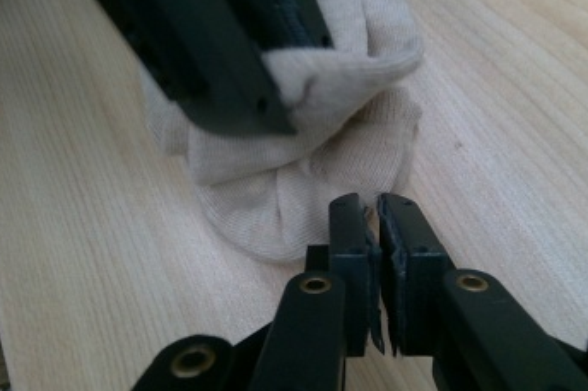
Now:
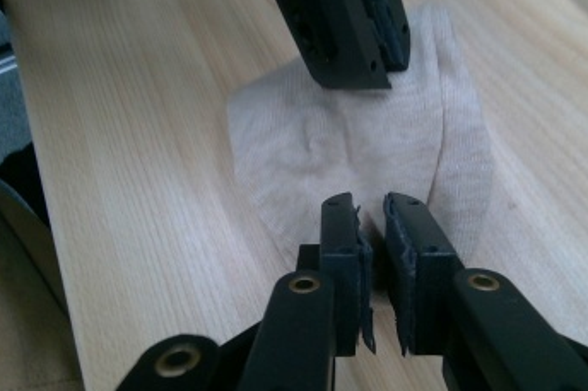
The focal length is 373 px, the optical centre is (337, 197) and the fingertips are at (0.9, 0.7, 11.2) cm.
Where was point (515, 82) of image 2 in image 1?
[462, 15]
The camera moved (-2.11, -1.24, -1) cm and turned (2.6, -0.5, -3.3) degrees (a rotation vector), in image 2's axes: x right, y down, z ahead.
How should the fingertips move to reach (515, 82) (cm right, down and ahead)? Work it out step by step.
Match in image 1: (462, 15)
Lens distortion: small
Without the rotation = (462, 15) rotated by (-2.6, 0.5, 3.3) degrees = (473, 42)
Parallax in x = 473 - 515 = -42 px
Pixels from centre = 473 - 337 = 136 px
Depth = (focal length · move right - pixels from centre · move ahead) / parallax = (373 · (-2.11) - 136 · (-1)) / (-42) = (-787.03 - (-136)) / (-42) = -651.03 / (-42) = 15.5 cm
Right of the camera = (x - centre x) · depth / focal length = (515 - 337) · 15.5 / 373 = 7.4 cm
Down from the camera = (y - centre y) · depth / focal length = (82 - 197) · 15.5 / 373 = -4.8 cm
Offset = (right, down, depth) - fingertips = (7.4, -4.8, 15.5) - (0.9, 0.7, 11.2) = (6.5, -5.5, 4.3) cm
If I closed now, would that point be between the fingertips? no
